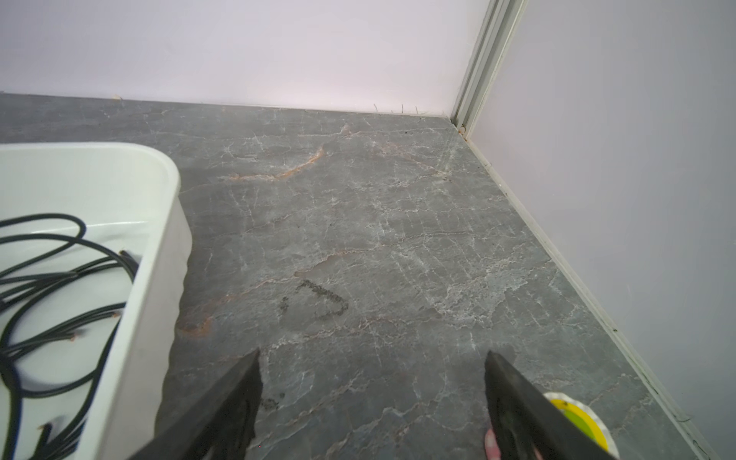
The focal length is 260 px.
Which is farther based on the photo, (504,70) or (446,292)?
(504,70)

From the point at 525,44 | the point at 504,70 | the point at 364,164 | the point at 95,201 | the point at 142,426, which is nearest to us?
the point at 142,426

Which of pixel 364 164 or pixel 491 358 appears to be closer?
pixel 491 358

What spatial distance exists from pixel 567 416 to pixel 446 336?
0.080m

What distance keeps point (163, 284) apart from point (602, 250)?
0.365 metres

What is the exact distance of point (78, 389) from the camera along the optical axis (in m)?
0.138

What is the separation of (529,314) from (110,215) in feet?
1.115

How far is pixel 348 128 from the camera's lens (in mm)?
365

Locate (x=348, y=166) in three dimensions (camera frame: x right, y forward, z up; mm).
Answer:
(-29, 308, 62)

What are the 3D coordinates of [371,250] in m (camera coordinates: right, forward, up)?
(-0.001, 0.231, -0.025)

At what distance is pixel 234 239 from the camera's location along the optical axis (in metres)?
0.216

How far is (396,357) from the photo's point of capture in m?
0.176

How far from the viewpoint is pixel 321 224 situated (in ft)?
0.795

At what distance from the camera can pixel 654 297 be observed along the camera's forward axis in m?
0.222

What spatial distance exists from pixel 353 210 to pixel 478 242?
129 mm

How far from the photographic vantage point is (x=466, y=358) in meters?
0.182

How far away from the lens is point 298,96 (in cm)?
40.8

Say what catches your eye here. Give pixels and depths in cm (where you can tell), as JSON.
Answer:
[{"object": "white bin", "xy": [159, 223], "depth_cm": 13.9}, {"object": "black cable", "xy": [59, 275]}]
